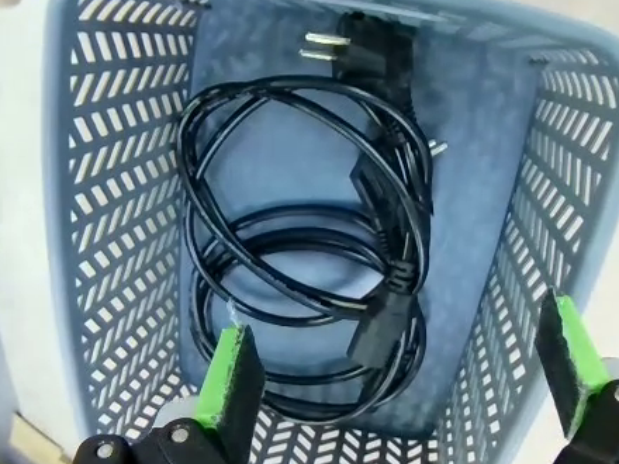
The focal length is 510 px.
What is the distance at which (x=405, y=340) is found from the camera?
296 mm

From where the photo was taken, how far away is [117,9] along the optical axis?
0.20 m

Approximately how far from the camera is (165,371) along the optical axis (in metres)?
0.36

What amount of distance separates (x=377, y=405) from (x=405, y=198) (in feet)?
0.50

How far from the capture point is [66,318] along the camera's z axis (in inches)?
9.24

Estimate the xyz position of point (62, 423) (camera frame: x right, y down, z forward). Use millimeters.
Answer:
(-1141, 895, 2061)

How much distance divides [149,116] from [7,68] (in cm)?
144.8

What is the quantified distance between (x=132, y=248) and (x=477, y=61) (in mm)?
218

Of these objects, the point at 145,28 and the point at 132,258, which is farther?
the point at 132,258

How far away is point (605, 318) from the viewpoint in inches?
11.73

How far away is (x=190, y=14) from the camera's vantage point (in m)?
0.27

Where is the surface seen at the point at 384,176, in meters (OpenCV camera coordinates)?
(0.038, -0.028, 0.253)

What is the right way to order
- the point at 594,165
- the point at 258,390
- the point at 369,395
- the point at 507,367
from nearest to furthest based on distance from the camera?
the point at 258,390 < the point at 594,165 < the point at 507,367 < the point at 369,395

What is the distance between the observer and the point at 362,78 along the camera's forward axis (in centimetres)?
23.2

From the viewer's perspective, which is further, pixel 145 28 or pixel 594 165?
pixel 145 28

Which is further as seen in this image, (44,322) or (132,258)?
(44,322)

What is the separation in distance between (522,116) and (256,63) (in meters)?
0.15

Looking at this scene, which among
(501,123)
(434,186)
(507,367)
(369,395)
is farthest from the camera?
(369,395)

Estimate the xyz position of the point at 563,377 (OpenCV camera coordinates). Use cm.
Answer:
(6.1, 3.6, 11.0)

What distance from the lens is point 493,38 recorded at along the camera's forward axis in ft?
0.71

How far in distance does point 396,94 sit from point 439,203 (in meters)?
0.08

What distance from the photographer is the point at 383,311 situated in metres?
0.25
